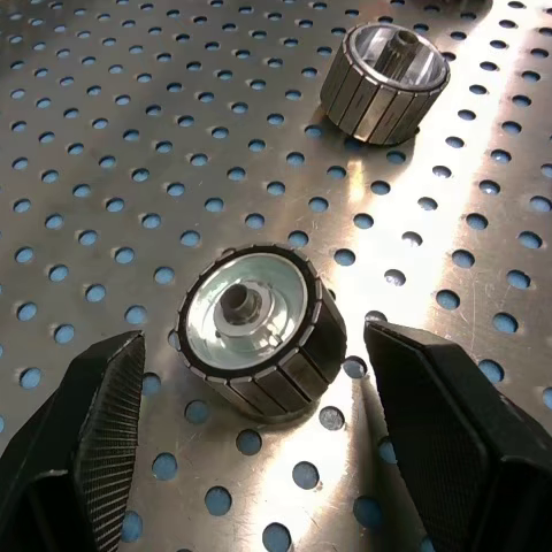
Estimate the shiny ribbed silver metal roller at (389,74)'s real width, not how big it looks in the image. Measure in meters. 0.04 m
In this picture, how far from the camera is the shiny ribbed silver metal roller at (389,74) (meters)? 0.15 m
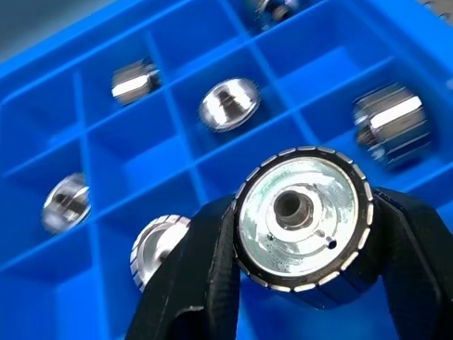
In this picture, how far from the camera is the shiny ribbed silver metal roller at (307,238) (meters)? 0.09 m
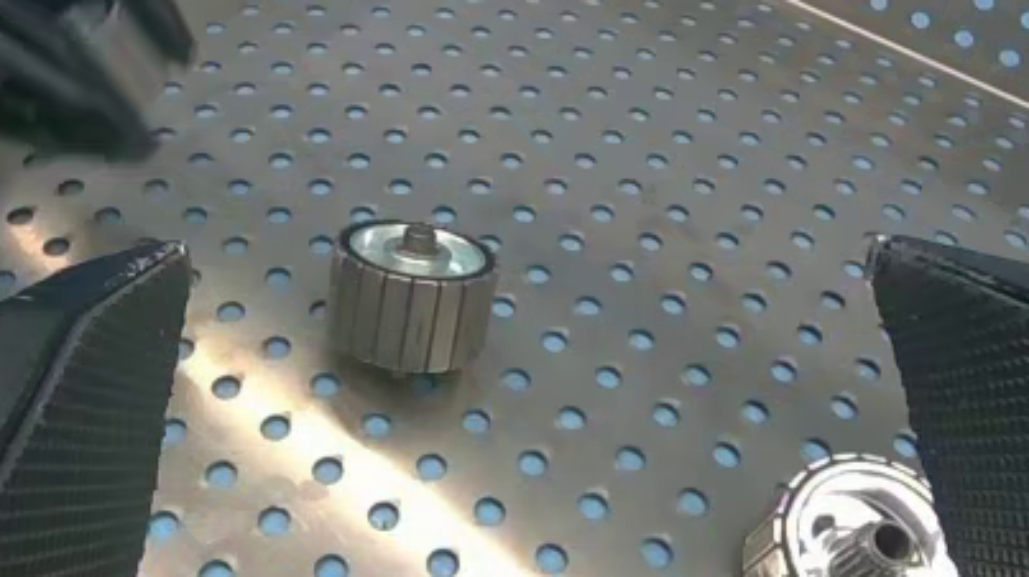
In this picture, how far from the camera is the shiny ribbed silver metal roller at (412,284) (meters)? 0.21 m
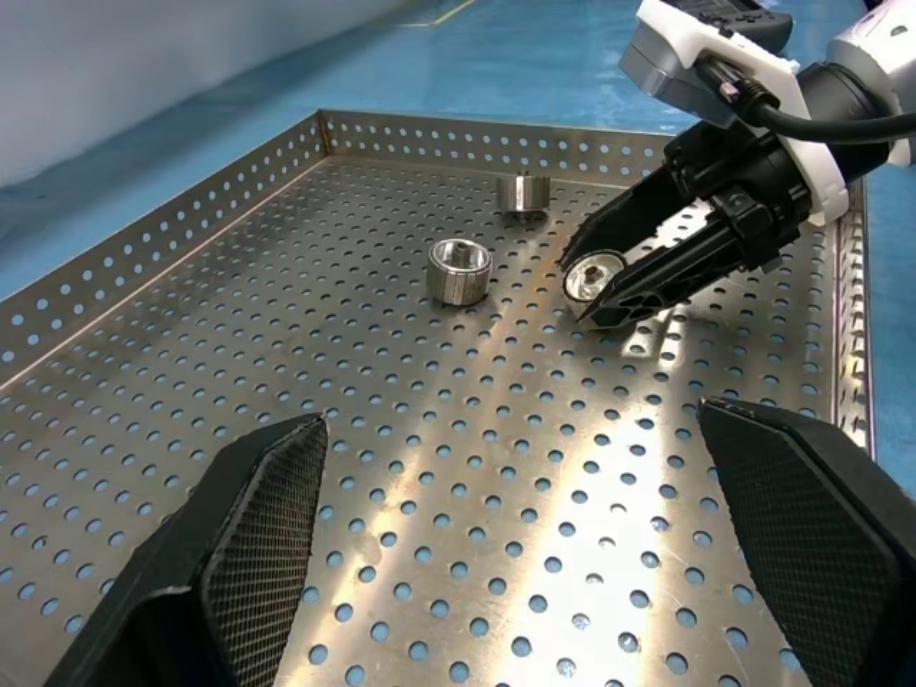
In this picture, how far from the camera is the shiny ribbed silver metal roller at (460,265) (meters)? 0.35 m
